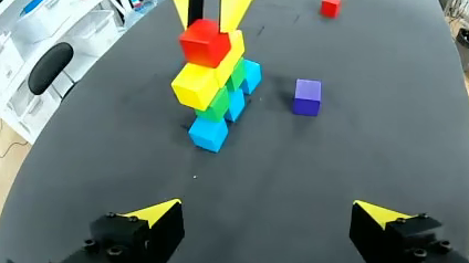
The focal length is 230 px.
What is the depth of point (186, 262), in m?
0.19
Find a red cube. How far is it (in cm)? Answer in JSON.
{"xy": [205, 46], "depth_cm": 17.2}
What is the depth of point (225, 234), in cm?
20.6
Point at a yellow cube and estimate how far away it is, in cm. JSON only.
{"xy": [195, 86], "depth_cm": 19.7}
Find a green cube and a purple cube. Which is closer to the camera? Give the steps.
Green cube: at (217, 108), depth ≈ 23.3 cm
Purple cube: at (308, 91), depth ≈ 26.3 cm
Depths: 23.3 < 26.3
Closer: green cube
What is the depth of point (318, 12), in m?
0.41
